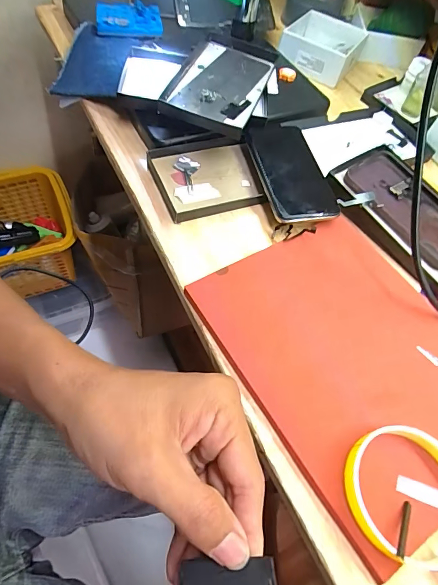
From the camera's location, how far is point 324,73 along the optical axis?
1.684 feet

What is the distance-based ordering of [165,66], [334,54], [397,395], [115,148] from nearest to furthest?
1. [397,395]
2. [115,148]
3. [165,66]
4. [334,54]

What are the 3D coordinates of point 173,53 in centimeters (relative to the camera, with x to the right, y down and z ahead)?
(-5.7, -29.5, 43.9)

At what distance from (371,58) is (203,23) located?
0.853 ft

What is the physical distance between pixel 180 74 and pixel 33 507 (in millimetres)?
479

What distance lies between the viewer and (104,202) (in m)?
0.89

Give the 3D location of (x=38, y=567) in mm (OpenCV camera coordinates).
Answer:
(-208, 314, 405)

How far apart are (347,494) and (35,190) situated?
89.1 centimetres

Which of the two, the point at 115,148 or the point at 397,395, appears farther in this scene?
the point at 115,148

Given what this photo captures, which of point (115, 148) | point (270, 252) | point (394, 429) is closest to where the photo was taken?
point (394, 429)

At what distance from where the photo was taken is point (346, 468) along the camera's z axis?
0.26 meters

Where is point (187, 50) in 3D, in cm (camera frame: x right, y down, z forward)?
(-4.1, -30.6, 45.3)

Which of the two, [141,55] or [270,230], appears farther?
[141,55]

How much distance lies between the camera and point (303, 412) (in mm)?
281

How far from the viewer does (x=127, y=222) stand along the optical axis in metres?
0.89

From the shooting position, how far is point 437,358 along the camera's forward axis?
0.32 m

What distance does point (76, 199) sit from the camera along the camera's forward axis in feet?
2.95

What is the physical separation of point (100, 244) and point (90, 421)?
60.8 cm

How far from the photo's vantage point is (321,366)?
0.30 meters

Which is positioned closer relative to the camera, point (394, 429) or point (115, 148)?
point (394, 429)

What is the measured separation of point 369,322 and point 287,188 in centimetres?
15.5

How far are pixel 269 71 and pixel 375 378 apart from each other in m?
0.37

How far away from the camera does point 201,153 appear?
412 mm
